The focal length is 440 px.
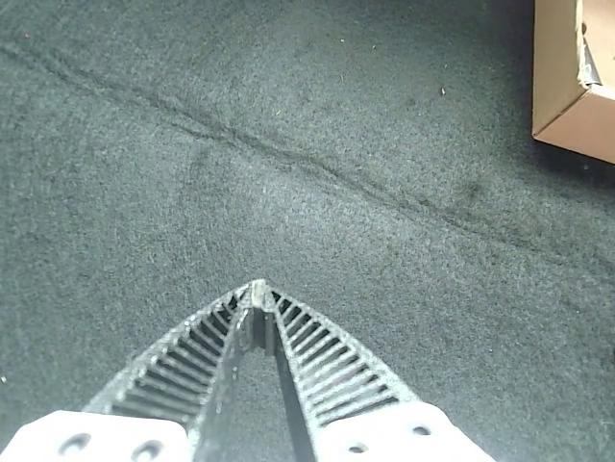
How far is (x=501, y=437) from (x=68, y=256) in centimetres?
17.5

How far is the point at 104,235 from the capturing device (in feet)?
0.548

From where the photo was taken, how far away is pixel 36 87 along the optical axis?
18.4 cm

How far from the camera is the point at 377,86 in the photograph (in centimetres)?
21.6

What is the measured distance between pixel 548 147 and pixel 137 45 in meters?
0.206

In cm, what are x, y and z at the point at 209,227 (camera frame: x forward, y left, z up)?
(17.5, 3.6, -0.1)

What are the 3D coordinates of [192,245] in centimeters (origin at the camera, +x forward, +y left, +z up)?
(17.1, 4.1, -0.8)

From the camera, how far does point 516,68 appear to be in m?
0.240

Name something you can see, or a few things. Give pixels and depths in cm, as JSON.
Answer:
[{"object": "mat", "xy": [288, 144], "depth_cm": 19.5}]

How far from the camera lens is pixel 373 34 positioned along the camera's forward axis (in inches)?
8.95

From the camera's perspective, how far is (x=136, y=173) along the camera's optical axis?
0.586ft

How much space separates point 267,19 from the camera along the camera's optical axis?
218 mm

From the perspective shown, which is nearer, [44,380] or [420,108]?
[44,380]

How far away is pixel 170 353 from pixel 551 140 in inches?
8.27

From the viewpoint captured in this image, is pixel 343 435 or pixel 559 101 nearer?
pixel 343 435

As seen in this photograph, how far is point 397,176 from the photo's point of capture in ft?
0.653

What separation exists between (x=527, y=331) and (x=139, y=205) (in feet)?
0.549

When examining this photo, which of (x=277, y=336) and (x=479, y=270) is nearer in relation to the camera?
(x=277, y=336)
